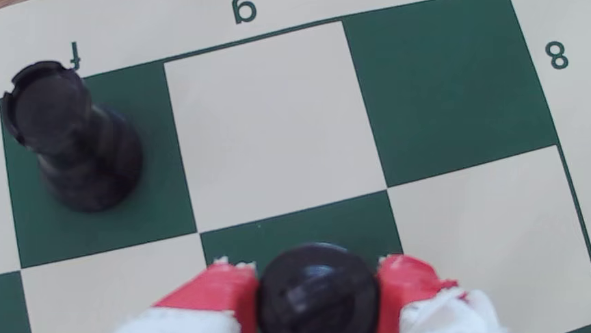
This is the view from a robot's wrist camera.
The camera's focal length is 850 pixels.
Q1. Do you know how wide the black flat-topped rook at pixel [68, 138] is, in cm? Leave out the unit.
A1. 1.6

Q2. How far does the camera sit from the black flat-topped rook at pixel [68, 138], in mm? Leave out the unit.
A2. 140

